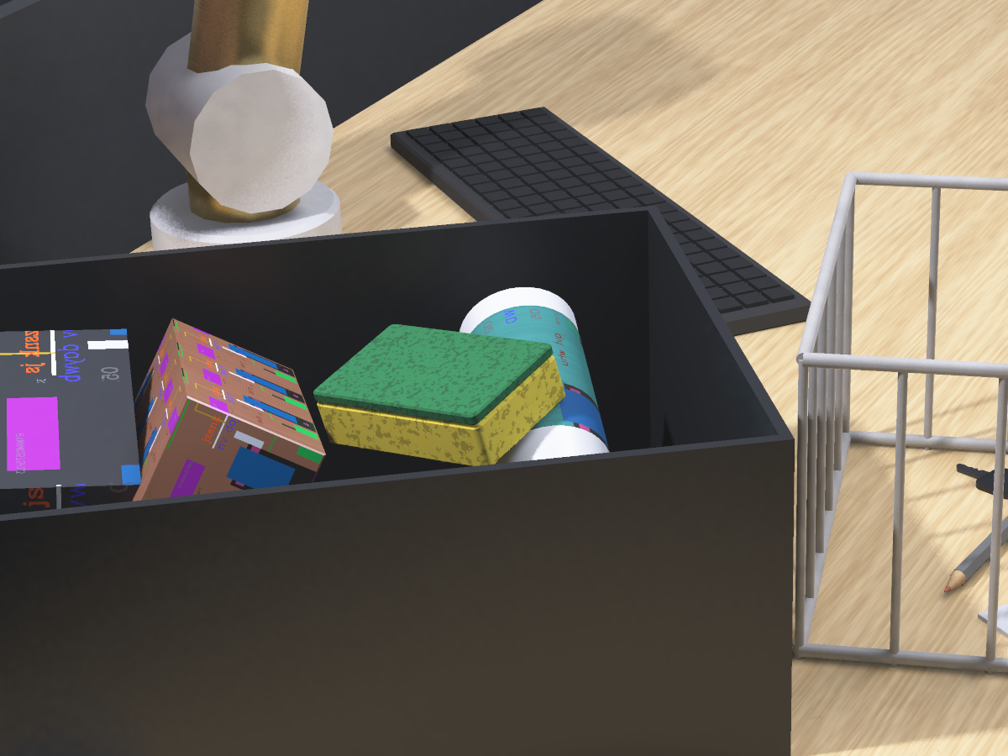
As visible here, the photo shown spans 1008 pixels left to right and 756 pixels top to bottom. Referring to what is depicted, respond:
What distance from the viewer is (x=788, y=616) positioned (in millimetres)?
1293

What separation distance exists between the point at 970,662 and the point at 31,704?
0.471 metres

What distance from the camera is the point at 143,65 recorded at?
7.393 ft

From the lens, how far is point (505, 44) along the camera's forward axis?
2343 millimetres

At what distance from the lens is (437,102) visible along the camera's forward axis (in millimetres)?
2213

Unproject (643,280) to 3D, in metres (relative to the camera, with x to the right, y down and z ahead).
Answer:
(0.078, -0.054, 1.535)

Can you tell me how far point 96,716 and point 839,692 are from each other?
37.5cm

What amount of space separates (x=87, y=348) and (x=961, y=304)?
0.653 metres

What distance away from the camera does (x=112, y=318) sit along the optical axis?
1493 millimetres

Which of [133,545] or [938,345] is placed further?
[938,345]

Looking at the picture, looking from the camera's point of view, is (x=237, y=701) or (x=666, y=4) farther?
(x=666, y=4)

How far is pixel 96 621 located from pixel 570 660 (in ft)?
0.724

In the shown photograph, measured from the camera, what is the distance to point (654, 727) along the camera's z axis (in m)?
1.307

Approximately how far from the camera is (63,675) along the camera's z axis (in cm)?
124.4

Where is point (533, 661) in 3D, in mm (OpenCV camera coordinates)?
(14, 132, 1281)

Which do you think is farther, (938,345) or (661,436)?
(938,345)

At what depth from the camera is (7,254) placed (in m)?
2.134
